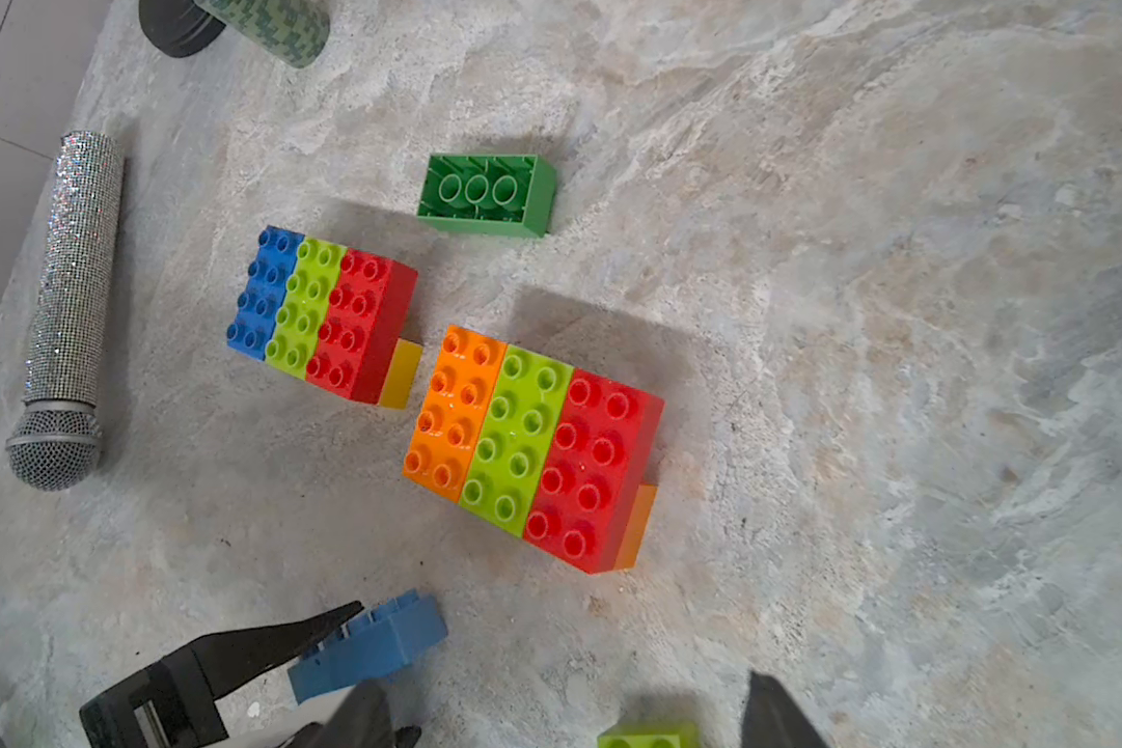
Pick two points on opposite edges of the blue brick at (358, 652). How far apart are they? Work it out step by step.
Real size: about 7.6 cm
Opposite edges: (292, 685), (439, 613)
Size in pixels = sqrt((439 - 292)^2 + (685 - 613)^2) = 164 px
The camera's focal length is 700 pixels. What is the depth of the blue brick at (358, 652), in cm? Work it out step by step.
Distance = focal length * real size / size in pixels = 700 * 7.6 / 164 = 32.4 cm
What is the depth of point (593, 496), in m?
0.26
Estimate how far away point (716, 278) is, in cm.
29.6
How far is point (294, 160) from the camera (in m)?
0.45
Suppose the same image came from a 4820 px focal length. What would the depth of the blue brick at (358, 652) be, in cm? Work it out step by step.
Distance = focal length * real size / size in pixels = 4820 * 7.6 / 164 = 223.4 cm
